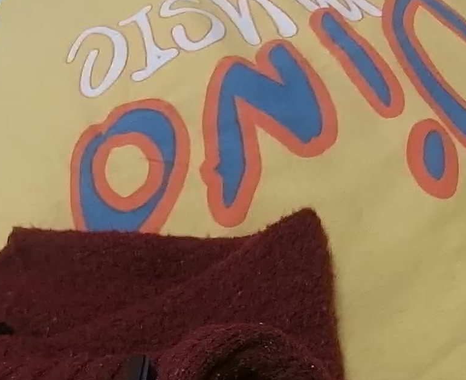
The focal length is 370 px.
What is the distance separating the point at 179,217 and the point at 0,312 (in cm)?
11.9

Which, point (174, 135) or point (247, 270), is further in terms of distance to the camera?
point (174, 135)

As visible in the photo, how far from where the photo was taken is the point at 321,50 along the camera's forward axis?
0.26 metres

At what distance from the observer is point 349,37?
10.50 inches

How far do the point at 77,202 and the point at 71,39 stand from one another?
0.22 meters

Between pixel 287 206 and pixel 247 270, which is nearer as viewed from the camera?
pixel 247 270

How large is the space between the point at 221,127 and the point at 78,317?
136 millimetres

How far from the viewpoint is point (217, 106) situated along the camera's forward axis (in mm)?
237

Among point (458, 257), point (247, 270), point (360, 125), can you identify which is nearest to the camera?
point (247, 270)

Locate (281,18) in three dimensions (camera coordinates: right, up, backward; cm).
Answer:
(4.5, 14.7, -29.6)

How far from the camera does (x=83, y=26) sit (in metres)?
0.35

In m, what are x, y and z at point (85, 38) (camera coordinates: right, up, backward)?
(-0.138, 0.157, -0.334)

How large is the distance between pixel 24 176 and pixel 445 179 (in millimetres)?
277

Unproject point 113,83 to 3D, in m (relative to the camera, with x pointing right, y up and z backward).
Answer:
(-0.090, 0.087, -0.279)

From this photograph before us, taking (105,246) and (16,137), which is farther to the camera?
(16,137)

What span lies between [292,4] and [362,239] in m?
0.23

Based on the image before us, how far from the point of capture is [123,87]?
0.27m

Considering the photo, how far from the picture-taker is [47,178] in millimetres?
237

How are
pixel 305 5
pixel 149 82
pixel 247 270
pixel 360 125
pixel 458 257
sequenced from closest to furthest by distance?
pixel 247 270 → pixel 458 257 → pixel 360 125 → pixel 149 82 → pixel 305 5

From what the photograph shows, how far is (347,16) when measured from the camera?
28.7cm

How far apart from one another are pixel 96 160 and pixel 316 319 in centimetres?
17.3

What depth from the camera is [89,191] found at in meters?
0.22

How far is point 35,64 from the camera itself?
0.33m
